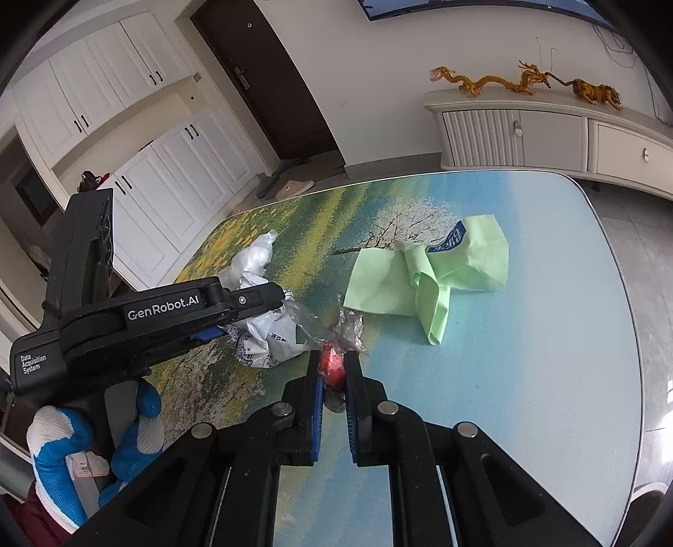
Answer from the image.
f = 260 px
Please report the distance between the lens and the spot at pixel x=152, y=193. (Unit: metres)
The camera is 1.415 m from the spot at pixel x=152, y=193.
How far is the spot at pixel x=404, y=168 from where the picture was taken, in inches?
Depth: 48.0 in.
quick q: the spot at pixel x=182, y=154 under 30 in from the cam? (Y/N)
N
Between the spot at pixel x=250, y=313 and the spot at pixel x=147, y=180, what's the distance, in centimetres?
~192.2 cm
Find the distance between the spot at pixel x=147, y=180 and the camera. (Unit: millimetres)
1359 mm or so.
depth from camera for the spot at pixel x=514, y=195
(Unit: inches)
7.4 in or so.
